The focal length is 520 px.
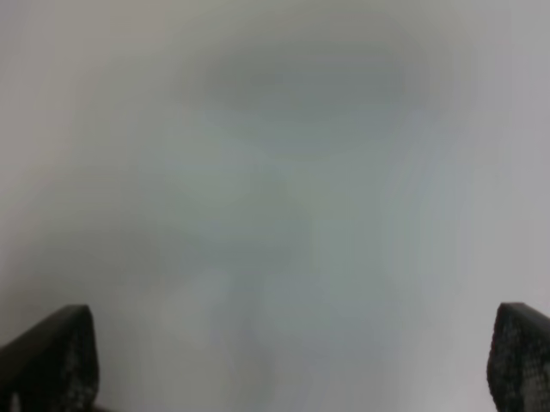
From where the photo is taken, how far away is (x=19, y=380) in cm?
9.4

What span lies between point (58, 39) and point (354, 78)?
216 millimetres

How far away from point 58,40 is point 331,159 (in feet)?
0.712

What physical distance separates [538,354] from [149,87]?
0.321 metres

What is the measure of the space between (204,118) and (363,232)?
0.134m

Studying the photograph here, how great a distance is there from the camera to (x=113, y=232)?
0.349 metres

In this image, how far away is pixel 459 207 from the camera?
34.1 cm

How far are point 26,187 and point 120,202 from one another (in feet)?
0.220

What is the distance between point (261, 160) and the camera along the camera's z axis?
35.4cm

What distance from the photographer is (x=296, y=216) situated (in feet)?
1.129

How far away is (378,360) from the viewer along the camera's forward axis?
32.2 cm

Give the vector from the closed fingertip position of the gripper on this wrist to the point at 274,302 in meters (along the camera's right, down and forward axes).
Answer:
(-0.004, 0.031, 0.213)

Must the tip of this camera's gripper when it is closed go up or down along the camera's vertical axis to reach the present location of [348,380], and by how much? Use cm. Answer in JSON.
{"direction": "down", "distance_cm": 7.6}

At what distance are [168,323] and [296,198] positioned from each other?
0.378 ft

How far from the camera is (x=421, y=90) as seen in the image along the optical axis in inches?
14.21

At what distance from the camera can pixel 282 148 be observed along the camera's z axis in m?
0.356

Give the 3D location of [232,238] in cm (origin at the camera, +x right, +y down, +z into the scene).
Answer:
(-2.9, 2.1, 34.2)

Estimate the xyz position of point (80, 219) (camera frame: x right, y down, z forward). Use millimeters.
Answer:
(-131, 8, 352)

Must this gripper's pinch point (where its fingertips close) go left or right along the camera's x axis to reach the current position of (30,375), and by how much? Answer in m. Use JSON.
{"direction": "left", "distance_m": 0.048}

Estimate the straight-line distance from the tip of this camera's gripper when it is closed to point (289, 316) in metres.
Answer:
0.214

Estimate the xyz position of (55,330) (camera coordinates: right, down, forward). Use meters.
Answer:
(-0.046, 0.025, 0.109)

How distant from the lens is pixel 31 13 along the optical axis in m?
0.390
